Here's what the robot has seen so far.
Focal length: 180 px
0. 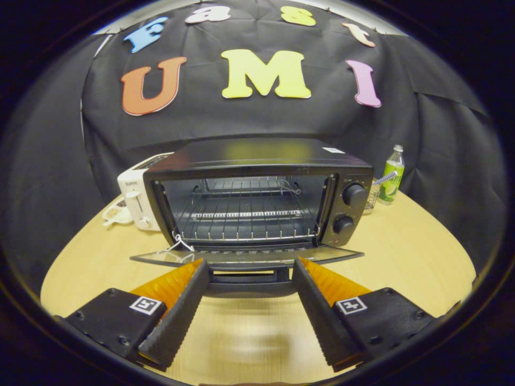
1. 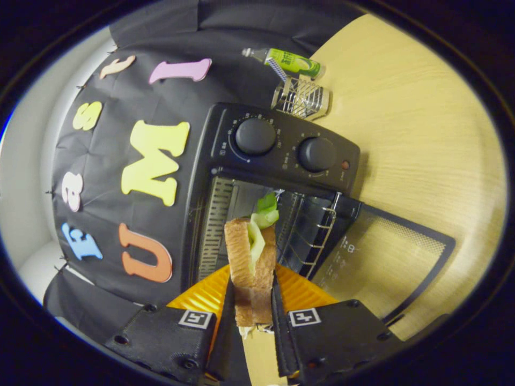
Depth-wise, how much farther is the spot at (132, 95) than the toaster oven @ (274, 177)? 0.395 m
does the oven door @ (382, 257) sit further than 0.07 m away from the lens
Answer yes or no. yes
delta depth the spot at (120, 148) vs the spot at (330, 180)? 0.428 m
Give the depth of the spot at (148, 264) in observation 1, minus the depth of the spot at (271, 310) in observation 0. 0.430 m
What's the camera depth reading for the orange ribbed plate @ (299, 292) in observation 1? 0.086 m
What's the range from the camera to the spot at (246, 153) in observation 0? 0.245 m
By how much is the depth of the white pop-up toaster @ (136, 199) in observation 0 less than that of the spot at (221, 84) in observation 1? 0.241 m
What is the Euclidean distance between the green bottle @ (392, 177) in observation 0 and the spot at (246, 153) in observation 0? 0.321 m
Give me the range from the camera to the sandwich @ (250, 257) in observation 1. 0.103 m
